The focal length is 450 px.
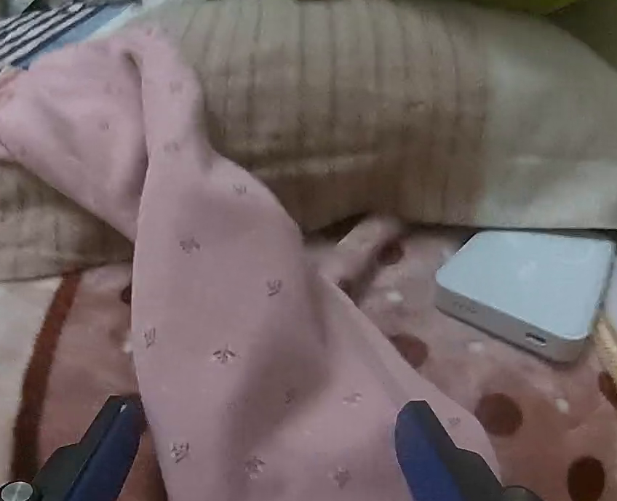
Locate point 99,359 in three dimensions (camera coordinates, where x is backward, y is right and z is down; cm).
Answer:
(-14.1, -7.3, 3.8)

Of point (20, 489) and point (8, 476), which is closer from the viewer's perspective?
point (20, 489)

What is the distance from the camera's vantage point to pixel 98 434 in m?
0.083

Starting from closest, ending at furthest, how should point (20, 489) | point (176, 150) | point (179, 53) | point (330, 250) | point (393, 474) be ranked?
point (20, 489), point (393, 474), point (176, 150), point (179, 53), point (330, 250)

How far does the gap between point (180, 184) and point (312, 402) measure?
6.9 centimetres

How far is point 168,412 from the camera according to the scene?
98 millimetres

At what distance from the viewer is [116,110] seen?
16.2 cm

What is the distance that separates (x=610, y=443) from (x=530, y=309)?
0.060 m

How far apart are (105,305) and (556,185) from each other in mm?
213

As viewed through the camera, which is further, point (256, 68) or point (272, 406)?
point (256, 68)

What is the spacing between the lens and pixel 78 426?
119mm

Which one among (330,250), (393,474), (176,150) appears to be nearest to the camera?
(393,474)

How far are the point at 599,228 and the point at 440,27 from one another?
0.422 ft

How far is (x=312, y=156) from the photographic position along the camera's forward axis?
18.2 cm

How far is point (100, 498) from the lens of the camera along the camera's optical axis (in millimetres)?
72

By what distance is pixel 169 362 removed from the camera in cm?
10.4

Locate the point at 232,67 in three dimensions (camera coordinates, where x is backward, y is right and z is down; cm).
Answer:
(-18.1, -3.1, -8.0)

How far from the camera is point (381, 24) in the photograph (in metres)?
0.189

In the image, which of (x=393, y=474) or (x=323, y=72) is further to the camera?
(x=323, y=72)

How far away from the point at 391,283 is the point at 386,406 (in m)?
0.067

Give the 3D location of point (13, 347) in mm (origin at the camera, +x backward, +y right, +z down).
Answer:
(-141, -112, 35)

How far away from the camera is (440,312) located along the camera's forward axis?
0.162 m

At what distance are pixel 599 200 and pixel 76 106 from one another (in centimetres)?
25.2
